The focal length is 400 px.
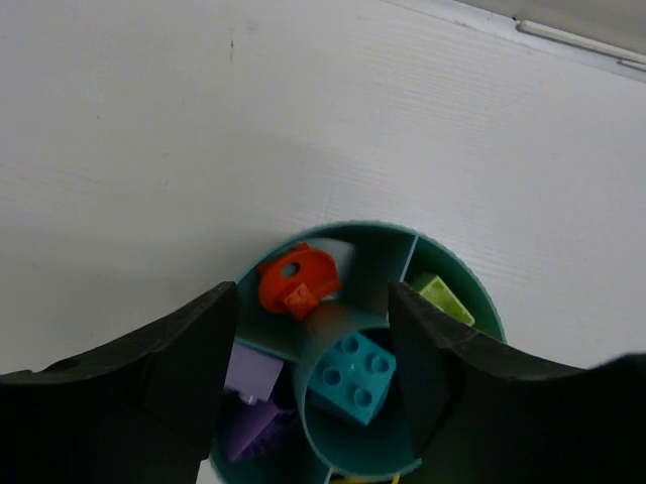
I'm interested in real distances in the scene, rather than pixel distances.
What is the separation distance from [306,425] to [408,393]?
0.173 ft

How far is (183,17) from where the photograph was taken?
0.863 ft

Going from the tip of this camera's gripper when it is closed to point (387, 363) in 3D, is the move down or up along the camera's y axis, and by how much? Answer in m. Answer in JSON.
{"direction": "down", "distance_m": 0.035}

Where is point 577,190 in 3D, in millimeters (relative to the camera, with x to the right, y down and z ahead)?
(201, -46, 311)

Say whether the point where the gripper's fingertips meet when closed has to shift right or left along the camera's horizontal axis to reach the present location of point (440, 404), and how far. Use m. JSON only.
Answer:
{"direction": "right", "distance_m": 0.031}

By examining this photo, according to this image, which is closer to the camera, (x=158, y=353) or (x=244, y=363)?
(x=158, y=353)

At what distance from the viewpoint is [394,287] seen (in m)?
0.139

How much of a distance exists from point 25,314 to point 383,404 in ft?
0.726

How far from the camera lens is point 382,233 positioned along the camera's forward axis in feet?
0.652

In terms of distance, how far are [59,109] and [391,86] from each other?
0.223 m

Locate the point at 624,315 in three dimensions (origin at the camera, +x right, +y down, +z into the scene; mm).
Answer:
(240, 54, 315)

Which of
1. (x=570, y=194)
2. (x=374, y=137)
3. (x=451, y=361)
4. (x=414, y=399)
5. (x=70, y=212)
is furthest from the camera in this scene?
(x=570, y=194)

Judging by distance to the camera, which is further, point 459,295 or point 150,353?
point 459,295

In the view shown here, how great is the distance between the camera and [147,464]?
79 millimetres

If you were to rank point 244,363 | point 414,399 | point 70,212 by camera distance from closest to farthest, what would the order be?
point 414,399
point 244,363
point 70,212

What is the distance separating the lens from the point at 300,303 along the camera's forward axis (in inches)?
8.80

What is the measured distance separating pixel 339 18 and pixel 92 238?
0.227 m

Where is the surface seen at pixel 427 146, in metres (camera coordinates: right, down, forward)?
(0.075, -0.074, 0.290)

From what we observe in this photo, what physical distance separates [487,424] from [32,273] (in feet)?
0.902

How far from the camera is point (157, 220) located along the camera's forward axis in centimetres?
25.6

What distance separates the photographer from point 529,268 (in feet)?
0.989

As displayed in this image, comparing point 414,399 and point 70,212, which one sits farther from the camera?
point 70,212

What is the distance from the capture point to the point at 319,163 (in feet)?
0.904

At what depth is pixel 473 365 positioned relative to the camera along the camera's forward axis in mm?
71

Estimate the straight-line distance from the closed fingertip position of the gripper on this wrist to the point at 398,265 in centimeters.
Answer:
5.8

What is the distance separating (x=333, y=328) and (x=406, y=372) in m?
0.054

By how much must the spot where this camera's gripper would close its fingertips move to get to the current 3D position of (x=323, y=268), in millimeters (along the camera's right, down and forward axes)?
(4, -4, 79)
